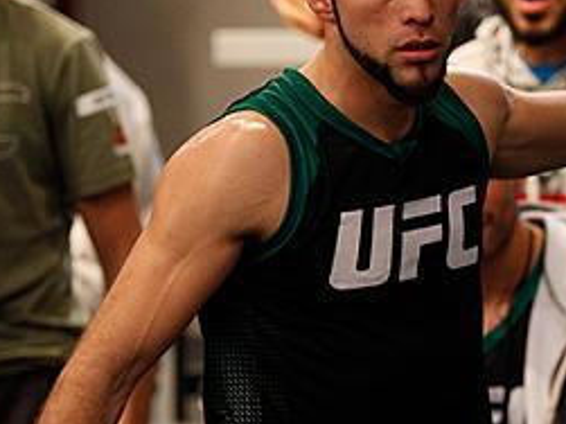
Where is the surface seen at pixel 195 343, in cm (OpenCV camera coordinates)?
(-24, 36, 1250)

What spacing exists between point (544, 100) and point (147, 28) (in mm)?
11093

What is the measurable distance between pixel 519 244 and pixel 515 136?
1.51 m

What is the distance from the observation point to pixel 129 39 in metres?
17.5

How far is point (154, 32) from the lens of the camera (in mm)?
17441

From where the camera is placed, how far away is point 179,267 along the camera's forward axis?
5785 millimetres

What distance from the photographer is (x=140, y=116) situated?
35.4ft

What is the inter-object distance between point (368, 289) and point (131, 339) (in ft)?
1.07

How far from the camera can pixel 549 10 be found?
874 centimetres

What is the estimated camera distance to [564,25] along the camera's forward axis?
8.75m

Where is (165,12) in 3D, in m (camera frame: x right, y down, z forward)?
(-0.44, -0.75, 17.38)

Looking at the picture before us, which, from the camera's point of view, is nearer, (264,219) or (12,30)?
(264,219)

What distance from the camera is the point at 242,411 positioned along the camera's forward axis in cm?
599

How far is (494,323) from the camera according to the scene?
7.91 meters

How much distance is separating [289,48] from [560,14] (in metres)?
1.55

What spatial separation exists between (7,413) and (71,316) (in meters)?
0.28

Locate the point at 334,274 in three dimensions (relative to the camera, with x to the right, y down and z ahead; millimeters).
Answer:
(66, 79, 5892)

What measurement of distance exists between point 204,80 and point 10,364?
29.3 feet

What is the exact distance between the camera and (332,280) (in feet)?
19.4

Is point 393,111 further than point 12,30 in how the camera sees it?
No
